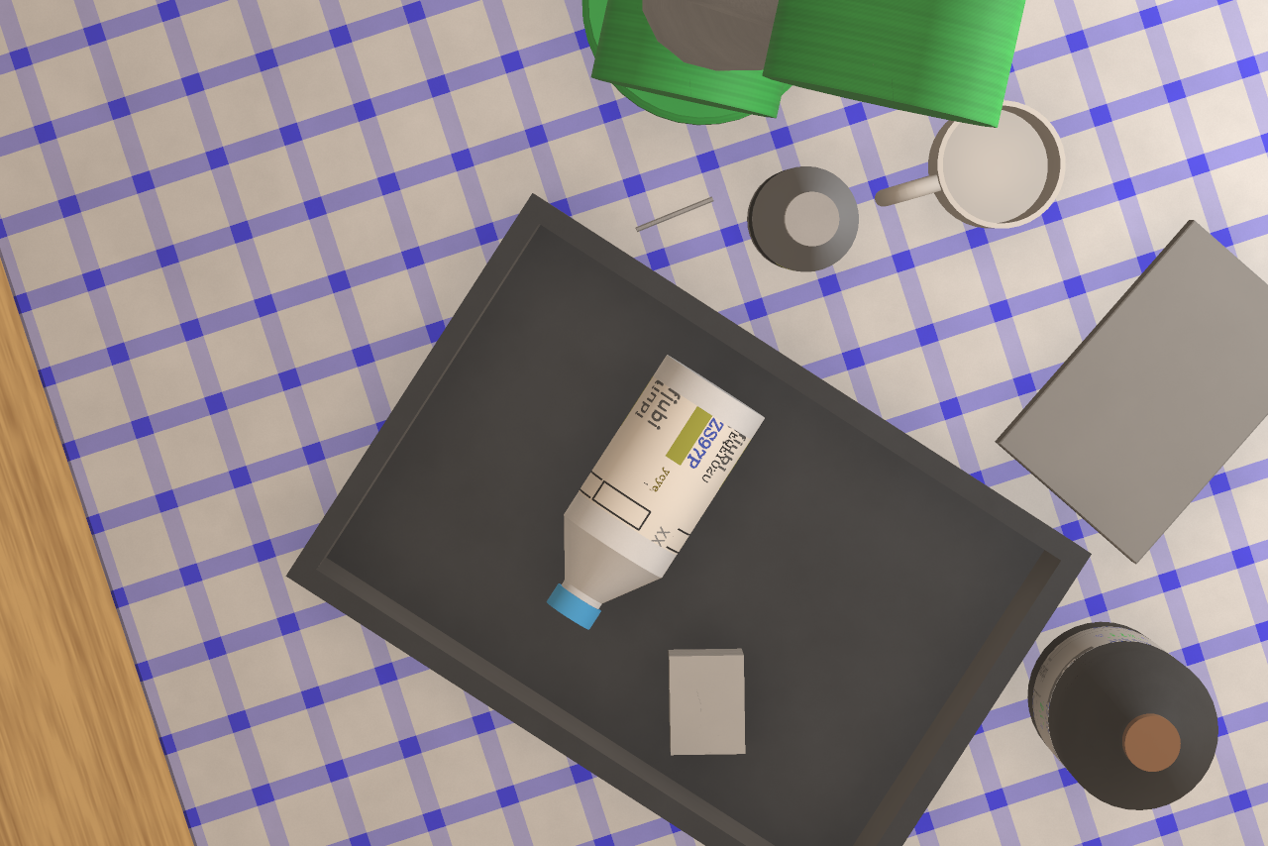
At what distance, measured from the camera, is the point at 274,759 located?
10.966 feet

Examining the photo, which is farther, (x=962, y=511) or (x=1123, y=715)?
(x=962, y=511)

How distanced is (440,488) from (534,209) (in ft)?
0.689

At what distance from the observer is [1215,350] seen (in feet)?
10.843

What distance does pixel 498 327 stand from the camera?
131.15 inches

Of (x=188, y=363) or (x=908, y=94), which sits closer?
(x=908, y=94)

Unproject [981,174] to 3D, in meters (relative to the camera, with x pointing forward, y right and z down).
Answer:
(3.329, 0.205, -0.146)

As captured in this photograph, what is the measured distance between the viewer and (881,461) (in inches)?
131.31

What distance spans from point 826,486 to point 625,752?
197mm

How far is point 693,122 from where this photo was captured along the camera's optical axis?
10.823 feet

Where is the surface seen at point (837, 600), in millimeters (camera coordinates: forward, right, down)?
(3338, 120, 105)

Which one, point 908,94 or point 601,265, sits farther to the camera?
point 601,265

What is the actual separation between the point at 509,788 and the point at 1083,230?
18.65 inches

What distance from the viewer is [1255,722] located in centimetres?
334.5

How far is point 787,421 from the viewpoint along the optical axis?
3334 millimetres

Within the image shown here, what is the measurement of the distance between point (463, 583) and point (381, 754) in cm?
11.2

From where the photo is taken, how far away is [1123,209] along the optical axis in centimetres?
333.4
